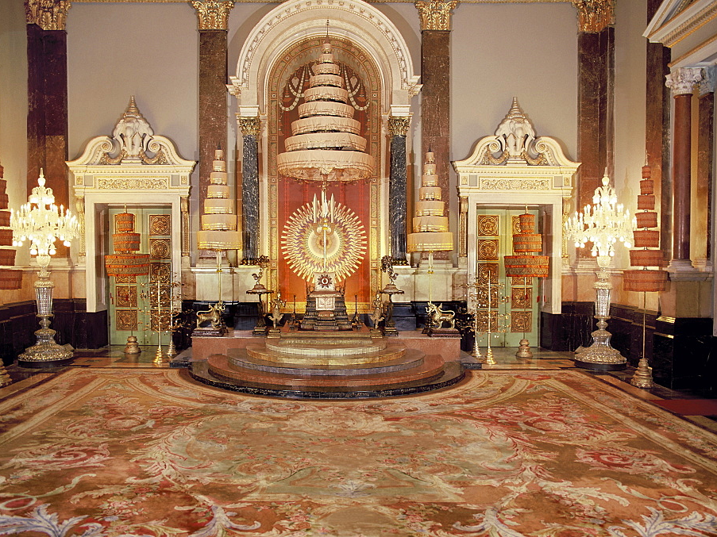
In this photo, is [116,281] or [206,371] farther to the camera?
[116,281]

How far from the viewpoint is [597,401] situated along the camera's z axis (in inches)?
212

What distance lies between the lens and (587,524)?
2.92 metres

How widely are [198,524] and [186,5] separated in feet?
26.0

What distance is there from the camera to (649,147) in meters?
7.22

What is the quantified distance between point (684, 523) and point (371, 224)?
6.43 meters

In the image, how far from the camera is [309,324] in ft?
24.0

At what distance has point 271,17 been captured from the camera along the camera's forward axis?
27.6ft

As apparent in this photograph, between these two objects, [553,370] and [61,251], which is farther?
[61,251]

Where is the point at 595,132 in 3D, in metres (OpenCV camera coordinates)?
(3.49, -2.01, 8.47)

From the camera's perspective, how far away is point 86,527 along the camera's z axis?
114 inches

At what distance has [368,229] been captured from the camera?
29.2ft

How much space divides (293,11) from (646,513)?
25.7 feet

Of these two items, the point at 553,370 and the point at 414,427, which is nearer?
the point at 414,427

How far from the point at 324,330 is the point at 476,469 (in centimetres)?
370

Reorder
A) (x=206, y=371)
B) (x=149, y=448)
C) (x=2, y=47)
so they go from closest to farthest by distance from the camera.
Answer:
1. (x=149, y=448)
2. (x=206, y=371)
3. (x=2, y=47)

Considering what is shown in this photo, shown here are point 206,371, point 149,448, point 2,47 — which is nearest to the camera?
point 149,448

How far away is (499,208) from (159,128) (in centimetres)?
526

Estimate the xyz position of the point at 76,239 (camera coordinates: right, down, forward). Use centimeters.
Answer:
(-421, -43, 875)

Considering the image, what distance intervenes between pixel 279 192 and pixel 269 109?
1.27 metres

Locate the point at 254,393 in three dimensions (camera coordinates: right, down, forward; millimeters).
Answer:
(-1013, 1216, 5679)

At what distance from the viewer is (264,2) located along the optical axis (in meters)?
8.63

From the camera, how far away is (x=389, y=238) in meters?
8.69
